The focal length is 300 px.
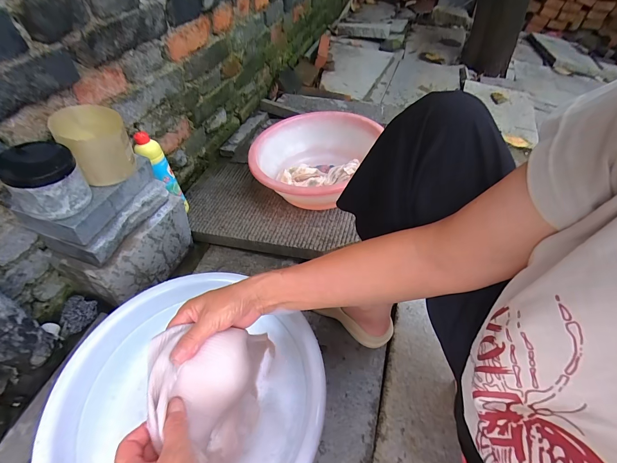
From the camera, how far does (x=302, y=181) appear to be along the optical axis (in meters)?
0.786

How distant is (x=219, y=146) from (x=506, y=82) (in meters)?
1.382

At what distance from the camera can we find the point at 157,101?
2.247ft

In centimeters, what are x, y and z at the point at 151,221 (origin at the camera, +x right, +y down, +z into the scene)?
(-32.1, -2.0, 60.2)

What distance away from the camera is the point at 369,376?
603 mm

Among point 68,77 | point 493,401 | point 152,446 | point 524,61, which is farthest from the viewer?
point 524,61

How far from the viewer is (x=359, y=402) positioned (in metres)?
0.573

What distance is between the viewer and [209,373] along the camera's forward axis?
0.313 metres

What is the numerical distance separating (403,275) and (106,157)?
1.620ft

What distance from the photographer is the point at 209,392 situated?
310mm

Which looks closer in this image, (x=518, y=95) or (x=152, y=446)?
(x=152, y=446)

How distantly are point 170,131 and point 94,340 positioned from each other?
1.702ft

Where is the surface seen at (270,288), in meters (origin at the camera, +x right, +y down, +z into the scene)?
(-0.047, 0.069, 0.360)

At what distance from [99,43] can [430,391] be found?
2.956 ft

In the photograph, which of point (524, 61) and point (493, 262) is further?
point (524, 61)

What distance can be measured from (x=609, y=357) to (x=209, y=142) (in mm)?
986

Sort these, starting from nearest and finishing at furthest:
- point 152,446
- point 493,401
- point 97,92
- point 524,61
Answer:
1. point 493,401
2. point 152,446
3. point 97,92
4. point 524,61

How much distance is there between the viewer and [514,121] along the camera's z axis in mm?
1211

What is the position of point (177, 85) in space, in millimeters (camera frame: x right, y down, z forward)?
(-322, -361, 727)

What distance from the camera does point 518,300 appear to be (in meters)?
0.211

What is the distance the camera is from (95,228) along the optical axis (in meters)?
0.497

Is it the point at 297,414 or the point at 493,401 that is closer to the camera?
the point at 493,401

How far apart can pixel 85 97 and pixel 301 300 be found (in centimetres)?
53.1
